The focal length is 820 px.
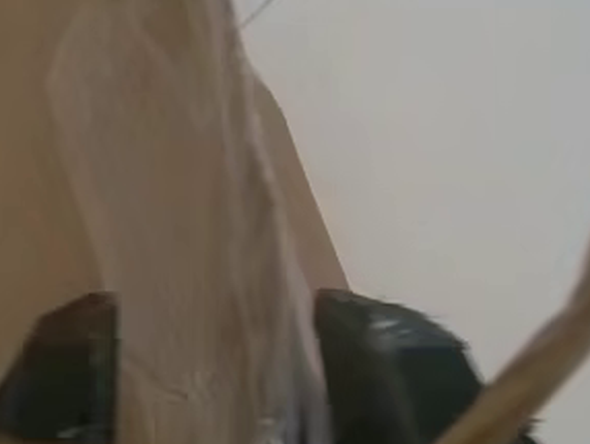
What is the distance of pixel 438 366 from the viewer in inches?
2.93

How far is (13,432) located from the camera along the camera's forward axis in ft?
0.214

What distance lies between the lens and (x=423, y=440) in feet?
0.219

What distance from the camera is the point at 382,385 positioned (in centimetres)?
7.1

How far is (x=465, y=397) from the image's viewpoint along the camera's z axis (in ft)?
0.240

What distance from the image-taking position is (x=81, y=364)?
7.3 centimetres

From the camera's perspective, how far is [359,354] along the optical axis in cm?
7.5
